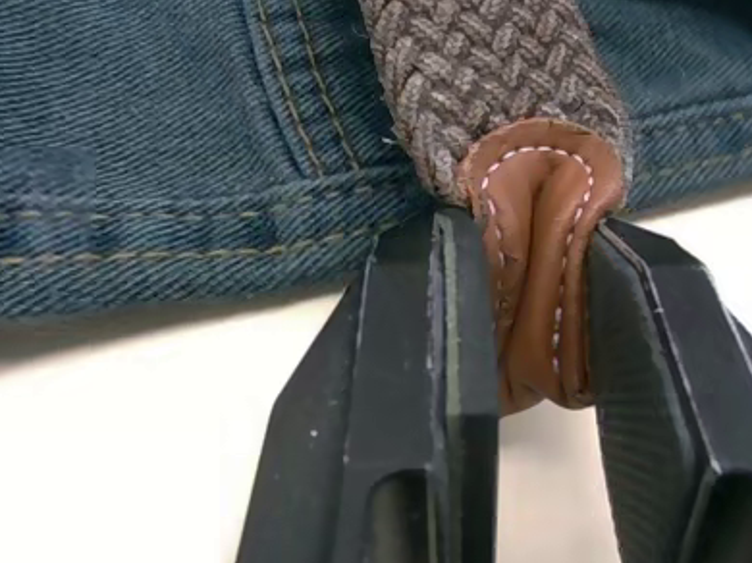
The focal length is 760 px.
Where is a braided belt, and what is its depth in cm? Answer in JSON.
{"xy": [511, 122], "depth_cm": 9.6}
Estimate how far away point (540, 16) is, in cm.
10.4
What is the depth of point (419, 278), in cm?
7.2
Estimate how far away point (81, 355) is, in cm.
11.0
